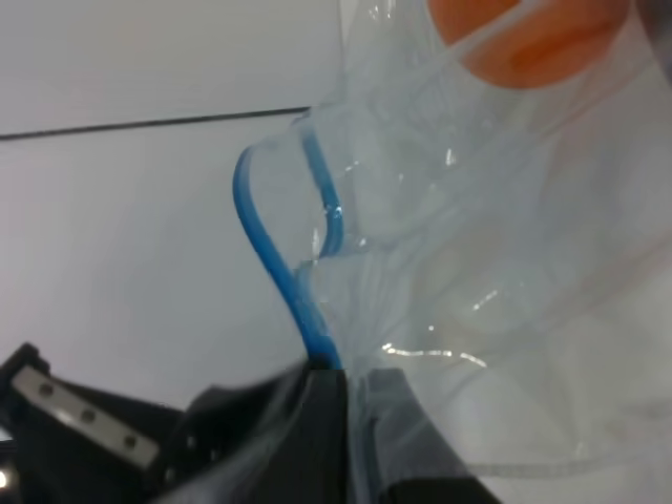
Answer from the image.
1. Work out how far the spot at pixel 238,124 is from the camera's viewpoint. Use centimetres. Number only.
69.4
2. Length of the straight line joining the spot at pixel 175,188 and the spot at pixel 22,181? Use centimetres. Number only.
16.4
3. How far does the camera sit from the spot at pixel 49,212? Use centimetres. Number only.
71.2
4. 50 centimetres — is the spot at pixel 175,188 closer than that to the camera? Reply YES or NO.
NO
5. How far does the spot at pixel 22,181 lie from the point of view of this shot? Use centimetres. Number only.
70.0
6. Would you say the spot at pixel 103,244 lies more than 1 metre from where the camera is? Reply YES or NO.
NO
